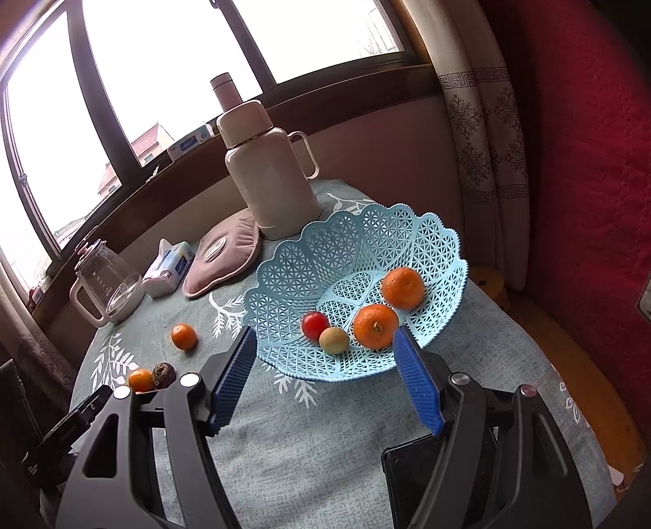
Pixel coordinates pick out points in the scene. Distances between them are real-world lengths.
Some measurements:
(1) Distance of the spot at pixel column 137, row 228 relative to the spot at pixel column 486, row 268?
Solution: 1.262 metres or so.
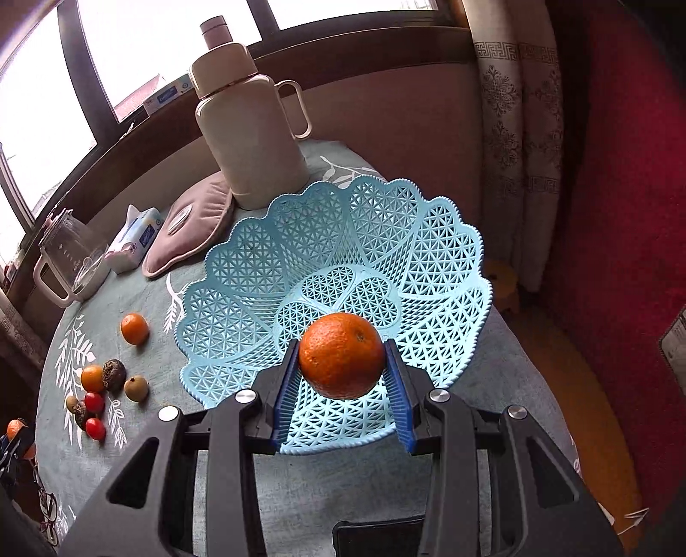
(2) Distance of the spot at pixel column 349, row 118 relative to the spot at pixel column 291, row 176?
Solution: 0.322 metres or so.
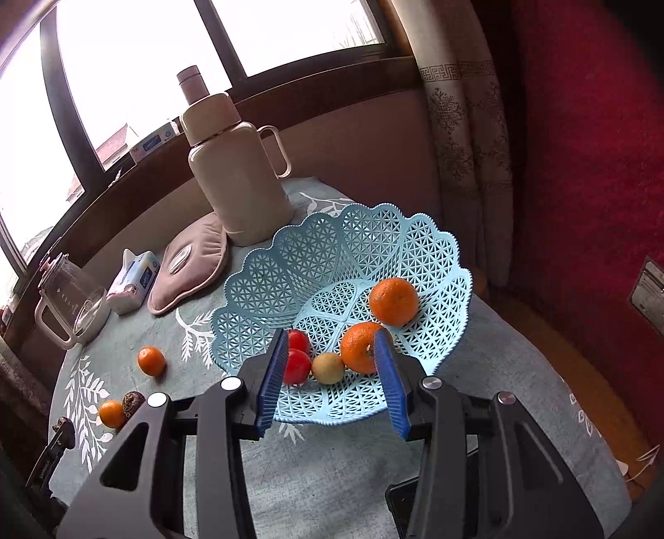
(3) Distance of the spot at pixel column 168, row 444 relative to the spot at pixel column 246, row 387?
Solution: 0.035 metres or so.
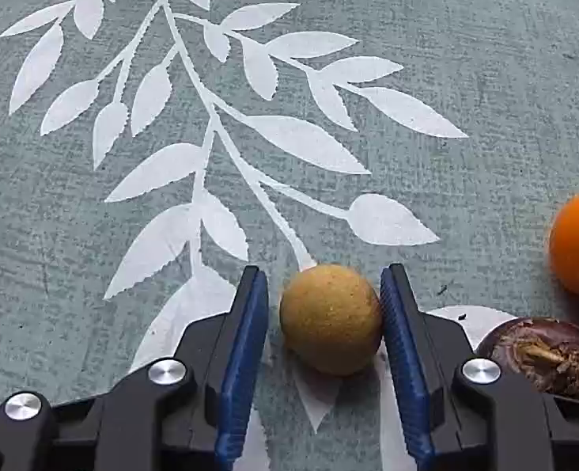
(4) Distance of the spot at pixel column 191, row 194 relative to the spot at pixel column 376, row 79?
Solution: 0.089 metres or so.
